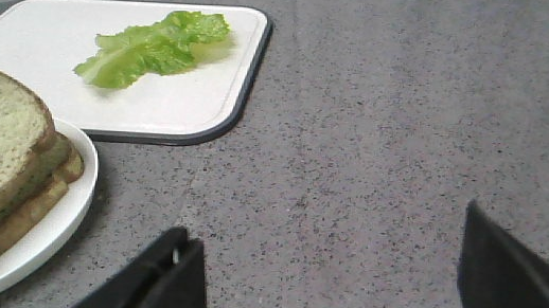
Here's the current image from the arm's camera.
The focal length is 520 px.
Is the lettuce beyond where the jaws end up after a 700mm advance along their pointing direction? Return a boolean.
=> False
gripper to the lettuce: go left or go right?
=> left
